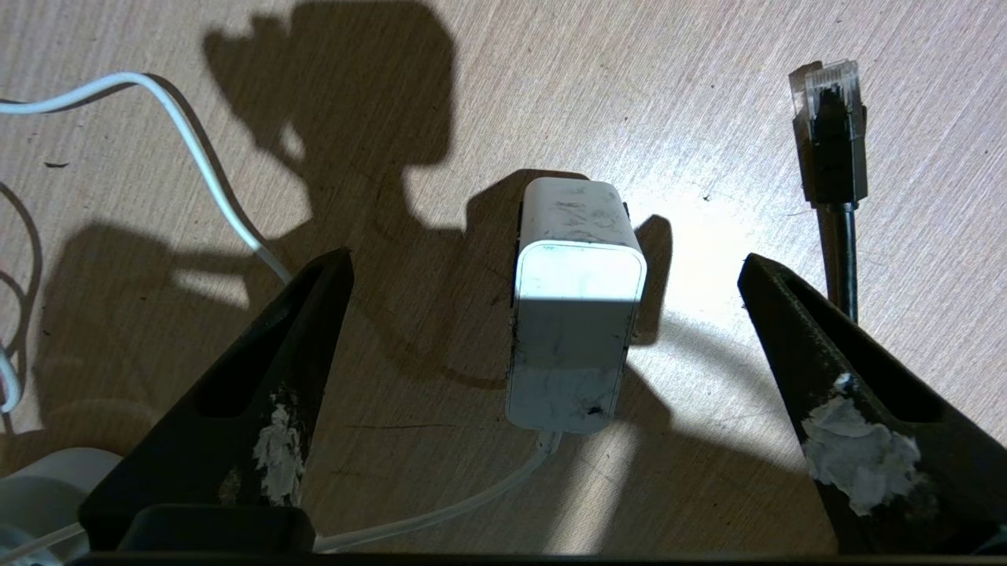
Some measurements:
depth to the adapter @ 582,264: 104 millimeters
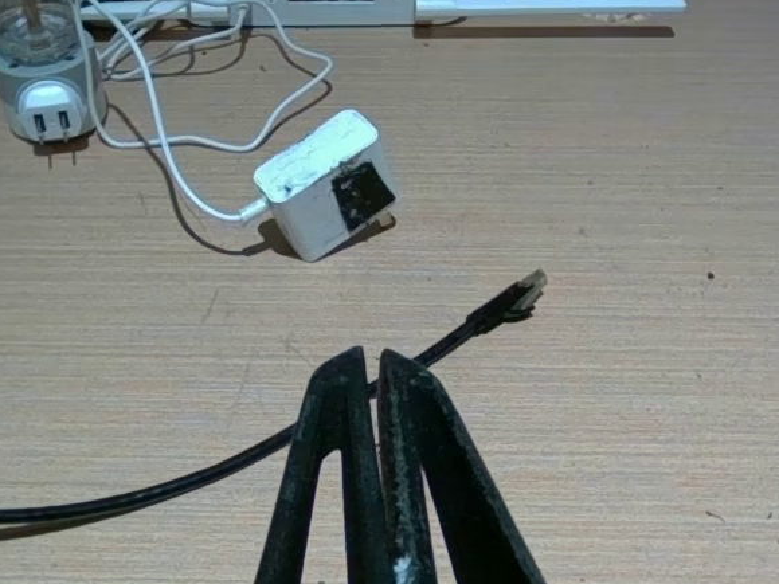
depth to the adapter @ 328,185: 403 millimeters
